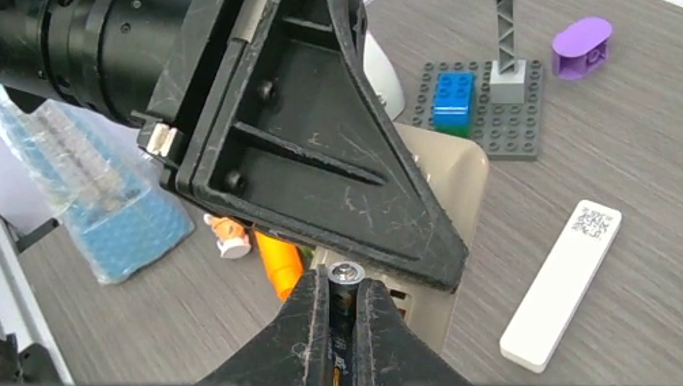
the point at 234,22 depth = 188 millimetres
camera range to the point at 80,127 = 503 millimetres
farther target (the point at 494,18, the point at 283,279) = the point at 494,18
the point at 431,56 z-depth = 669 millimetres
